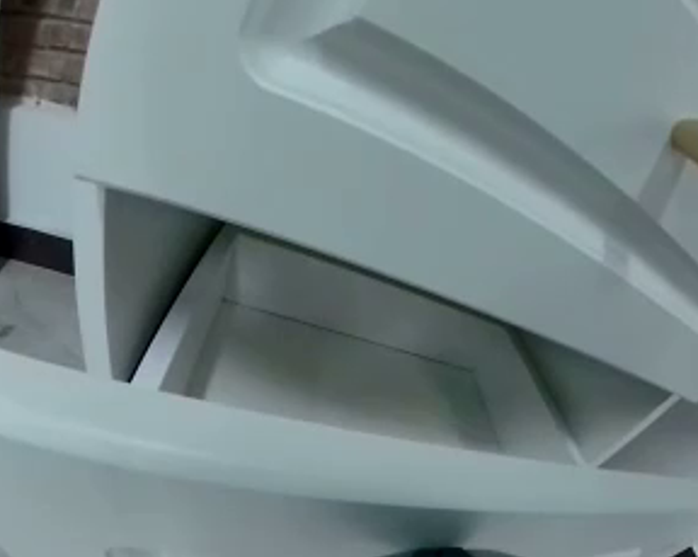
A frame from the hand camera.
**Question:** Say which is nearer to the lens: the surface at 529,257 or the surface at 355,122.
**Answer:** The surface at 355,122 is the nearer one.

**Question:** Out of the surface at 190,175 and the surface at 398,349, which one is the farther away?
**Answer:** The surface at 398,349, it's more distant.

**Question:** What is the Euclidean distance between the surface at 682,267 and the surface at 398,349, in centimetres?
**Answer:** Somewhere around 28.0 centimeters.

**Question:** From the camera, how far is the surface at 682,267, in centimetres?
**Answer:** It's about 13.9 centimeters away.

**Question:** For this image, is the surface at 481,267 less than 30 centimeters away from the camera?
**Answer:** yes

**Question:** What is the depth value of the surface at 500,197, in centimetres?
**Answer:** Its depth is about 12.6 centimeters.

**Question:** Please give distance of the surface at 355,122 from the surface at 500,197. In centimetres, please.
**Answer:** I'd say 5.5 centimeters.

